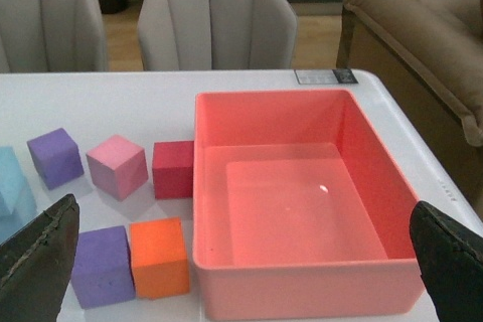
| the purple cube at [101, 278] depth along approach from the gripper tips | 0.20 m |
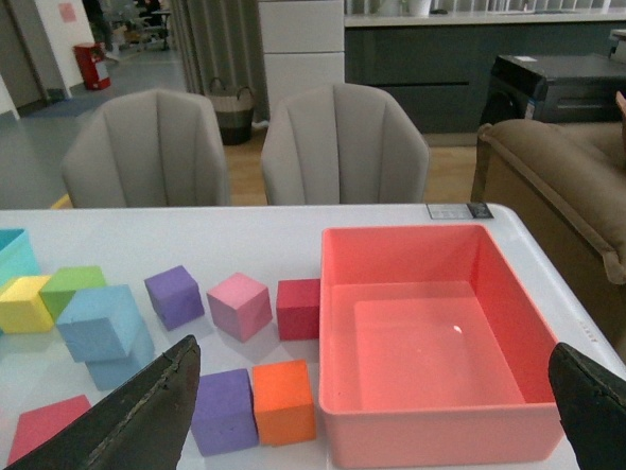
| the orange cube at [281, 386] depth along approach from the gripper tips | 0.24 m |
